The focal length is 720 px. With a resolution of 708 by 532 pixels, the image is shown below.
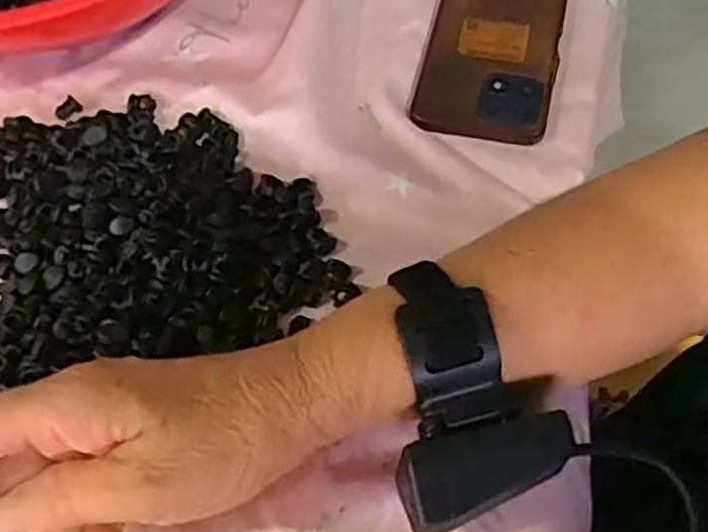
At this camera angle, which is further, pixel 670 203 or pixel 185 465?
pixel 670 203

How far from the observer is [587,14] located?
421mm

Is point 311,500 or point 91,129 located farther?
point 91,129

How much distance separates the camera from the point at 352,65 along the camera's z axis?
41.0 cm

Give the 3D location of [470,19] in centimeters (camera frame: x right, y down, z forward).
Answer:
(7.1, -14.9, 42.0)

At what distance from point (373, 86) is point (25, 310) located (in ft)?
0.687

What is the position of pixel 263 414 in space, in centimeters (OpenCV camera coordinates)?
(-3.1, 5.2, 26.6)

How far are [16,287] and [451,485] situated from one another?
23.2cm

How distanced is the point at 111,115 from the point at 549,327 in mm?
273

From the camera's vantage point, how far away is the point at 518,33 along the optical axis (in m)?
0.408

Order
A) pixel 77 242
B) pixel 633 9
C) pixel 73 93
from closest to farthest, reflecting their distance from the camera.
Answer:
1. pixel 77 242
2. pixel 73 93
3. pixel 633 9

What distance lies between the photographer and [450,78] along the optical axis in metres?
0.396

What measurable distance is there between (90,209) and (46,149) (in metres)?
0.049

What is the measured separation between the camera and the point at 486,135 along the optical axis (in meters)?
0.386

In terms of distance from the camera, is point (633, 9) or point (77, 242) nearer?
point (77, 242)

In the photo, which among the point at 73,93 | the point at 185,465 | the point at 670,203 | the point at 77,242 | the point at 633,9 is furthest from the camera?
the point at 633,9

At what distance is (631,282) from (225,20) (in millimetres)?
297

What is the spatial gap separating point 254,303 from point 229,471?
107 mm

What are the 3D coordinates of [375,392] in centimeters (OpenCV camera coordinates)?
(1.0, 4.7, 27.8)

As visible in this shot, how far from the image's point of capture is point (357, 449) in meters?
0.320

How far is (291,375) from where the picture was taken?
27.3cm

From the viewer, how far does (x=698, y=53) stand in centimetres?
148.5

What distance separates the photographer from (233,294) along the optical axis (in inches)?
13.77
